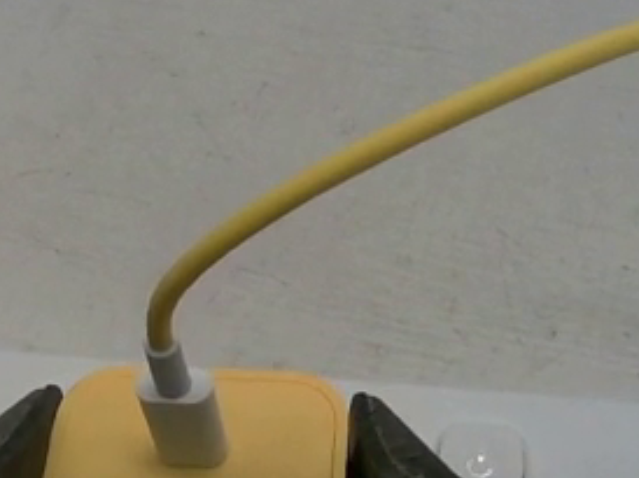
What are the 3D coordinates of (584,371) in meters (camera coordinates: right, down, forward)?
(0.059, 0.030, 0.208)

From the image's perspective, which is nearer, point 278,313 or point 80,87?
point 278,313

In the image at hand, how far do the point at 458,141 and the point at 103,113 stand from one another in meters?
0.106

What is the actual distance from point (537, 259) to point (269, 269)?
66 millimetres

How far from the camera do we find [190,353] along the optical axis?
218 millimetres

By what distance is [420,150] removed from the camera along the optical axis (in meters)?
0.259

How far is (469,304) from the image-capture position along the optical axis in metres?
0.222

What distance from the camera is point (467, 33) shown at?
291 mm

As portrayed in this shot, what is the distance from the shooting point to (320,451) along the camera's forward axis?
11.9 centimetres

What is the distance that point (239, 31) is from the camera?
301mm

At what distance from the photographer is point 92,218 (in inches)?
9.84

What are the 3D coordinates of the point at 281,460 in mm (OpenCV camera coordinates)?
(-5, 29, 118)

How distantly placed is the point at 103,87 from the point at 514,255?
5.47 inches

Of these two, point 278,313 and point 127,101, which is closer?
point 278,313

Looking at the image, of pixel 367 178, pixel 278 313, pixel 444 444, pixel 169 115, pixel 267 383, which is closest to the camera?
pixel 267 383

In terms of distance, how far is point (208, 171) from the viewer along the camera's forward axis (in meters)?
0.259

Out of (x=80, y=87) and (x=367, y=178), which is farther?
(x=80, y=87)

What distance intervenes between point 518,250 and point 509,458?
83mm

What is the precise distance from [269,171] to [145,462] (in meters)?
0.142

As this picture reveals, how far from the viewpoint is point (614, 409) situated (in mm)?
167

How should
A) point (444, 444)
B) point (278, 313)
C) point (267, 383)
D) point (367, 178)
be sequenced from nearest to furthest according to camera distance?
1. point (267, 383)
2. point (444, 444)
3. point (278, 313)
4. point (367, 178)

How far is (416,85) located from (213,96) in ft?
0.199

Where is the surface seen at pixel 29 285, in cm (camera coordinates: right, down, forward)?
(-7.7, 1.2, 23.5)
